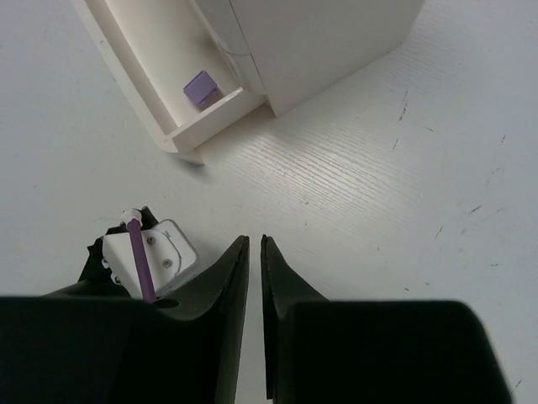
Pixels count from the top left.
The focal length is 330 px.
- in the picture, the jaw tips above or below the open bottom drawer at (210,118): below
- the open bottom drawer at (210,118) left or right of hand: left
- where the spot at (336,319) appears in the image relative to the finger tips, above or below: below
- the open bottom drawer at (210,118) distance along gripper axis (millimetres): 191
